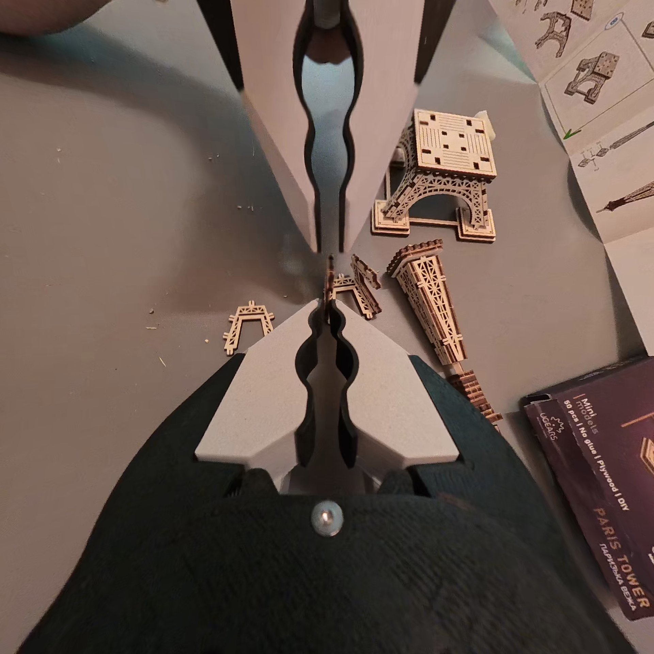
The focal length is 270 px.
the white folded instruction sheet at <601, 106> depth (from camera)	20.2 cm.
the spot at <46, 504> z distance from camera	12.4 cm.
the grey tabletop at <106, 212>/the spot at <11, 354> farther from lens	The grey tabletop at <106, 212>.
distance from the grey tabletop at <106, 212> to the white folded instruction sheet at <601, 106>	35.6 cm.
range to the spot at <208, 265>	16.8 cm.
lens-to-spot at <11, 542> distance	11.9 cm.
depth of the spot at <88, 494>	12.7 cm.
distance the spot at <11, 354> to the spot at <11, 542>	8.8 cm.
